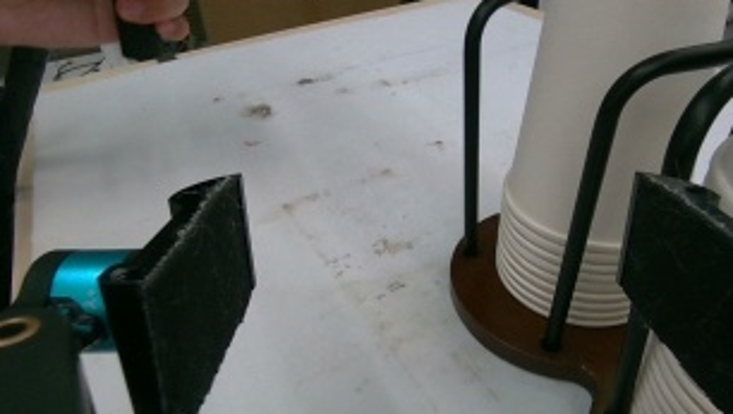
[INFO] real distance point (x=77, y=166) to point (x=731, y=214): 40 centimetres
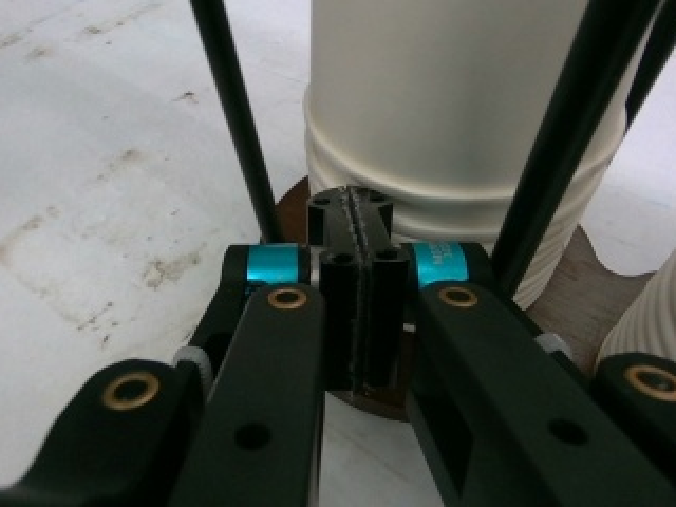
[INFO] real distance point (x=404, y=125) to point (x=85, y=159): 18 centimetres
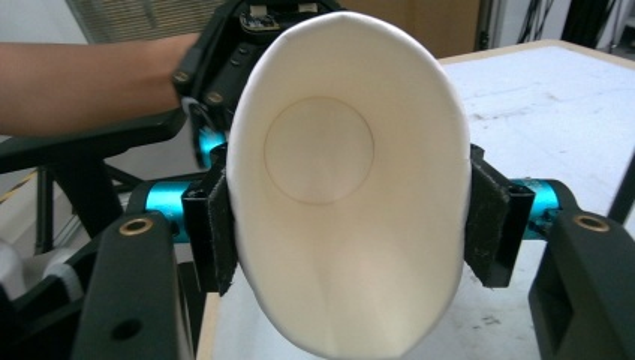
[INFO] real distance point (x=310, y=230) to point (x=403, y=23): 197 centimetres
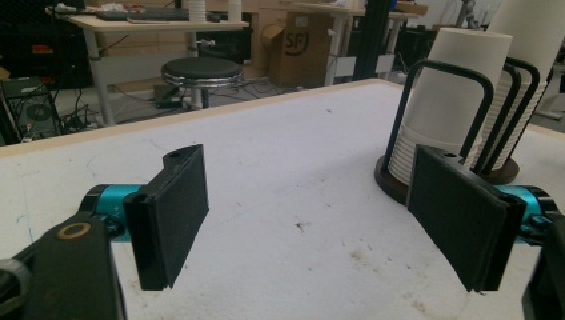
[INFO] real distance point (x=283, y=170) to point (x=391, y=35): 279 centimetres
